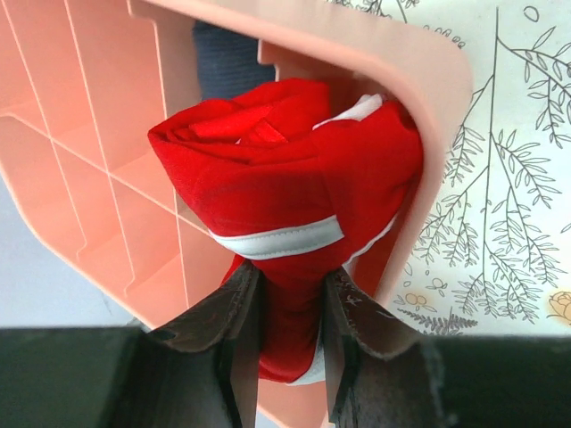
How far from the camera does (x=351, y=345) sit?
2.71 inches

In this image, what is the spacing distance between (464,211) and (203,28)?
0.478 feet

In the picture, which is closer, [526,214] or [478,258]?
[526,214]

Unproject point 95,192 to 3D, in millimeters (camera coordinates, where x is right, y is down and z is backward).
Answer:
(-150, -17, -307)

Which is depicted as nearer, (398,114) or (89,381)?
(89,381)

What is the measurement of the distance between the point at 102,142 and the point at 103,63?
4.4cm

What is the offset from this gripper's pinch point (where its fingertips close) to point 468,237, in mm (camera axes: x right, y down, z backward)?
(92, -8, -45)

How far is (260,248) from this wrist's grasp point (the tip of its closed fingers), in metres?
0.040

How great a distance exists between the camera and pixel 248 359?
3.71 inches

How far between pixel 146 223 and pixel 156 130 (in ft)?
0.595

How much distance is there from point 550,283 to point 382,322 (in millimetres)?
147

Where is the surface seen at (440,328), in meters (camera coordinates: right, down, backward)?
(0.098, 0.073, -0.238)

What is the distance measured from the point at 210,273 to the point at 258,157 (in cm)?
17.4

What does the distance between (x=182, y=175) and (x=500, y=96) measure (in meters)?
0.130

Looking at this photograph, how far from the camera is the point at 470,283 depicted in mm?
208

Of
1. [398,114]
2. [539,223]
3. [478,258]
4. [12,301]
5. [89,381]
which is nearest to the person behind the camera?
[89,381]

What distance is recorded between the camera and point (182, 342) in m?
0.068

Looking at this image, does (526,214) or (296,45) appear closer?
(296,45)

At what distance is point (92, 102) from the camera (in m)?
0.212

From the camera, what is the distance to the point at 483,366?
0.031 m

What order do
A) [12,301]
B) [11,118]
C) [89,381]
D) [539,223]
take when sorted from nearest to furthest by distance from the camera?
[89,381] → [539,223] → [11,118] → [12,301]

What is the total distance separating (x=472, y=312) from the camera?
0.712 ft

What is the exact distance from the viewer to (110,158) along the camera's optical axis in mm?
236

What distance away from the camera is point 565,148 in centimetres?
14.9

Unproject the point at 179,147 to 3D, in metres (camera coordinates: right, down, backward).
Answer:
(-0.031, -0.020, -0.114)

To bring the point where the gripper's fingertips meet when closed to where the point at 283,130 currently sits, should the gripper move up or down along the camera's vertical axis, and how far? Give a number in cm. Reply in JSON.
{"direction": "up", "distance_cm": 4.4}

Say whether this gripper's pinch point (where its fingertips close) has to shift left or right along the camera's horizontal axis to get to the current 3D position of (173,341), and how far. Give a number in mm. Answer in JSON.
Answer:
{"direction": "left", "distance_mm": 23}
